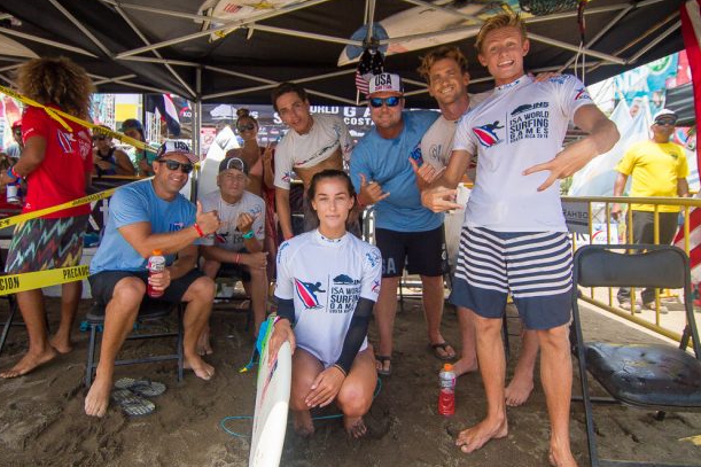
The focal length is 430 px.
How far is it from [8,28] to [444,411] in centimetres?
523

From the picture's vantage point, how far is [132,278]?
2.62 metres

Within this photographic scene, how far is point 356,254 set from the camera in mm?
2286

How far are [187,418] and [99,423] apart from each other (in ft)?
1.51

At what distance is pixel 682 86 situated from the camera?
9144mm

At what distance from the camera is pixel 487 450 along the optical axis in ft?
7.26

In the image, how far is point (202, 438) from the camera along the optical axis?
2.27 meters

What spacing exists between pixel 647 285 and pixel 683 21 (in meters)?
2.32

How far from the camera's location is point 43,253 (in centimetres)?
294

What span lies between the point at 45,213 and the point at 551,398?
128 inches

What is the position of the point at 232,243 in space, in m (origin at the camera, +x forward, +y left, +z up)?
(3.83, 1.05, -0.09)

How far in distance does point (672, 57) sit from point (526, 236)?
16480mm

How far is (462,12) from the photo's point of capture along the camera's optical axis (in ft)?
12.9

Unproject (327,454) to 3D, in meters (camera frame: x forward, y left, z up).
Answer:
(2.16, 0.11, -1.10)

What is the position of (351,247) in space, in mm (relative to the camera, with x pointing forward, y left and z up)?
(2307, -6, -73)

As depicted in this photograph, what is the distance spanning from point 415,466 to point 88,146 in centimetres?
319

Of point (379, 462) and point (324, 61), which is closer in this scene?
point (379, 462)

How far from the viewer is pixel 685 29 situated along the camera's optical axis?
326 centimetres

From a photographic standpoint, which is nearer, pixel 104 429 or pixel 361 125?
pixel 104 429

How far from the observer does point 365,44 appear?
14.0ft

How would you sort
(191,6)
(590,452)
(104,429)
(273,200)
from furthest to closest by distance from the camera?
(273,200) > (191,6) > (104,429) > (590,452)

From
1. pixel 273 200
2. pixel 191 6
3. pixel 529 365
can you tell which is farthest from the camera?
pixel 273 200

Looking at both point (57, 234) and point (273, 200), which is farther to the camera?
point (273, 200)
